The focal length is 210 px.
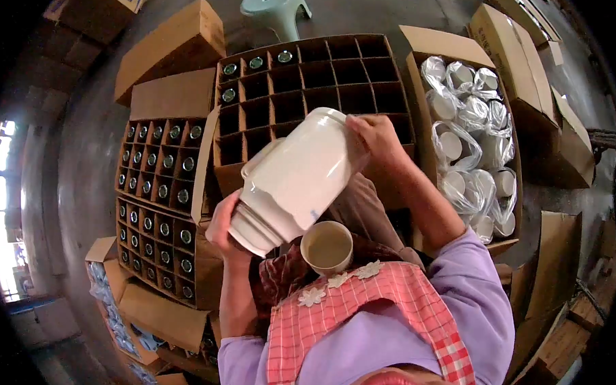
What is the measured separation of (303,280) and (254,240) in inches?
7.98

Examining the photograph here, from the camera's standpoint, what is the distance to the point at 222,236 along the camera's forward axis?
27.9 cm

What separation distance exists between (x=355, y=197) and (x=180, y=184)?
633 millimetres

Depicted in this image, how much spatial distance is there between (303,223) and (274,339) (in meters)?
0.17

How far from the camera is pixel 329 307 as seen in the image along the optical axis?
0.25 m

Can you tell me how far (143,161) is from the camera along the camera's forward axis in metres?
0.70

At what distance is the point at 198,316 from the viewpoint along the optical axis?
2.018 feet

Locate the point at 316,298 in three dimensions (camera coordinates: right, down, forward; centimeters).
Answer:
(1.3, 15.1, 27.5)

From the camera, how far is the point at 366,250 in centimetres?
40.7

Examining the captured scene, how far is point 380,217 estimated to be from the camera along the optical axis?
0.41 m

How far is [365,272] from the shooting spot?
290 millimetres

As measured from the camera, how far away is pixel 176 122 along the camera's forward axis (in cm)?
68.7

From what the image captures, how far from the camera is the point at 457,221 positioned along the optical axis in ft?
0.95

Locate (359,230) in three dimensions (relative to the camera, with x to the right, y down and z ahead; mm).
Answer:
(102, 75, 408)

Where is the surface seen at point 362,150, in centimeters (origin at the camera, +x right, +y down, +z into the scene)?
(9.3, -7.2, 35.1)
